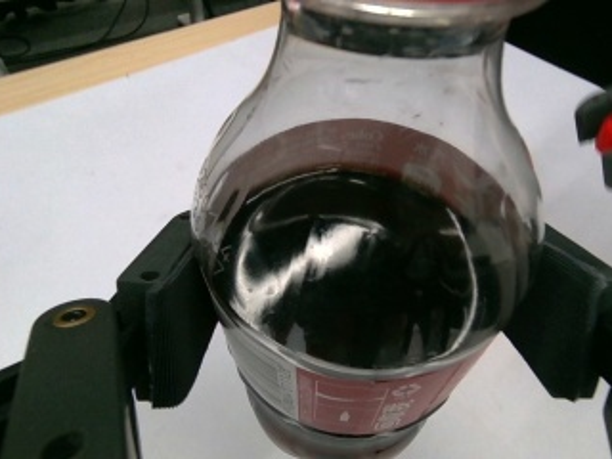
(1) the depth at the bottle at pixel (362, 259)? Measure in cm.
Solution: It's roughly 6.9 cm from the lens.
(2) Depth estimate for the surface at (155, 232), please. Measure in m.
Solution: About 0.279 m.
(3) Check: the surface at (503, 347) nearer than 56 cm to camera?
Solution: Yes.
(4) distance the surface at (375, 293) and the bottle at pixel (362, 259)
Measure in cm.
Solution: Best guess: 0.6 cm.
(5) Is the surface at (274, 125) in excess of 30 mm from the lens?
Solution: Yes.
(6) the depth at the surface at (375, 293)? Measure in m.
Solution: That's 0.069 m.
